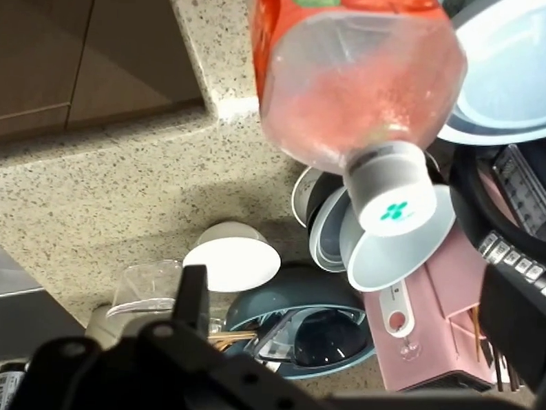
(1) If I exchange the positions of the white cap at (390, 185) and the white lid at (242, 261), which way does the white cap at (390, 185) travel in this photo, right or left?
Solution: left
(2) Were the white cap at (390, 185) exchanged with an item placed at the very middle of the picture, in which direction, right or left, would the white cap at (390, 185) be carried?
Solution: left
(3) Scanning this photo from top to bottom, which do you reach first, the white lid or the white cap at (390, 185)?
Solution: the white cap
